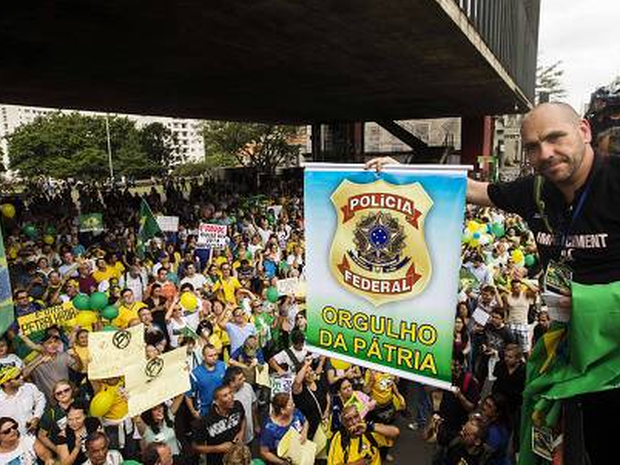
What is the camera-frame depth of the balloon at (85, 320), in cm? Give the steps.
Edges: (73, 321), (97, 321)
Actual span across the line of sight: about 39.3 cm
Apparent span = 97 - 73 = 24 px
Focal length: about 440 px
Distance from the camera = focal length * actual span / apparent span = 440 * 39.3 / 24 = 720.5 cm
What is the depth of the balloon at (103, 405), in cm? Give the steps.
Edges: (101, 390), (101, 417)
Actual span across the line of sight: about 31.0 cm
Apparent span = 417 - 390 = 27 px
Distance from the camera = focal length * actual span / apparent span = 440 * 31.0 / 27 = 505.2 cm
